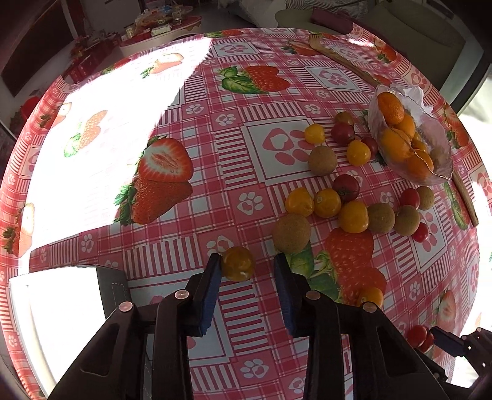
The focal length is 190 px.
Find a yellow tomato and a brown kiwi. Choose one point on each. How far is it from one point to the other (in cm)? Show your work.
Yellow tomato: at (238, 263), depth ~ 11.1 cm
Brown kiwi: at (292, 234), depth ~ 11.5 cm
Gap across the image ~ 3.8 cm
Depth gap = 11.5 - 11.1 = 0.4 cm
Distance = sqrt(gap across the image**2 + depth gap**2) = sqrt(3.8**2 + 0.4**2) = 3.8 cm
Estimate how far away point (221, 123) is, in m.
0.17
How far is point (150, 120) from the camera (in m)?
0.17
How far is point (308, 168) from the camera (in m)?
0.15
